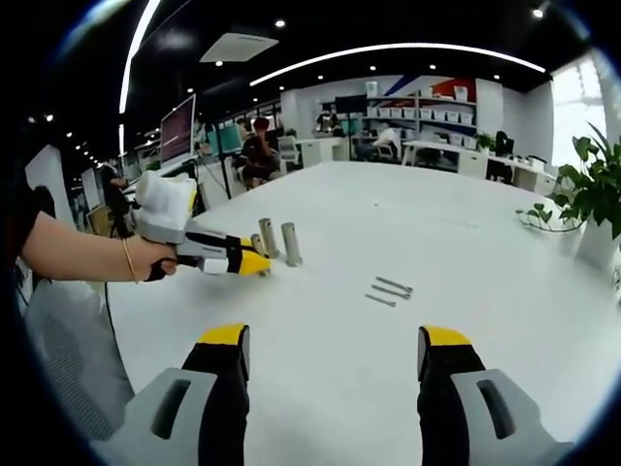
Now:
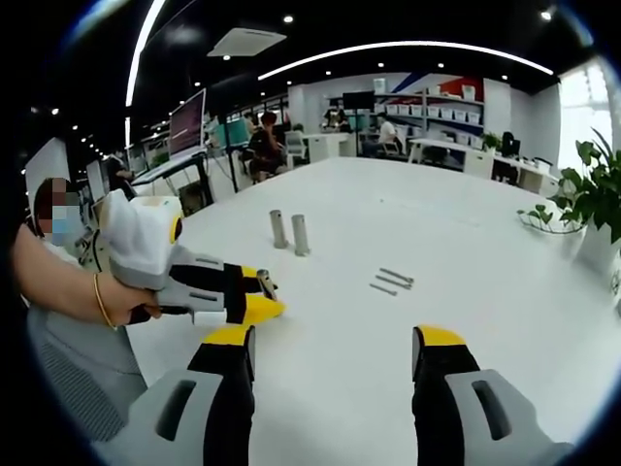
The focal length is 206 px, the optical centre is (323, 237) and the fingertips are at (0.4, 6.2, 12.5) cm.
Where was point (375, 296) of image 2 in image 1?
[371, 307]
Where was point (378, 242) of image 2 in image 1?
[374, 249]
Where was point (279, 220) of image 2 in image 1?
[269, 229]
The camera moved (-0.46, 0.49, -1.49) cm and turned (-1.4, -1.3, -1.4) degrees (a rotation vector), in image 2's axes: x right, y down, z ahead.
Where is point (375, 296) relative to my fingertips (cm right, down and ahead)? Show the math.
Match in image 1: (371, 307)
Lens distortion: small
With the camera's turn undone = (371, 307) rotated by (1.4, 1.3, 1.4) degrees = (374, 303)
Disparity in y = 303 − 296 = 7 px, too small to triangulate
Depth by eye ≈ 24.2 cm
Right of the camera ≈ 6.4 cm
Down from the camera ≈ 7.3 cm
From the fingertips = (right, down, depth) − fingertips = (6.4, 7.3, 24.2) − (0.4, 6.2, 12.5) = (6.0, 1.1, 11.7) cm
Would closing now pinch that exact spot? no
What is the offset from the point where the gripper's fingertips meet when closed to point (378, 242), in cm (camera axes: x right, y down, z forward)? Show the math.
Match in image 1: (374, 249)
Lens distortion: small
With the camera's turn undone = (374, 249) rotated by (1.4, 1.3, 1.4) degrees = (379, 245)
Disparity in y = 245 − 242 = 3 px, too small to triangulate
Depth by eye ≈ 34.7 cm
Right of the camera ≈ 9.5 cm
Down from the camera ≈ 0.9 cm
From the fingertips = (right, down, depth) − fingertips = (9.5, 0.9, 34.7) − (0.4, 6.2, 12.5) = (9.1, -5.3, 22.2) cm
Would closing now pinch that exact spot? no
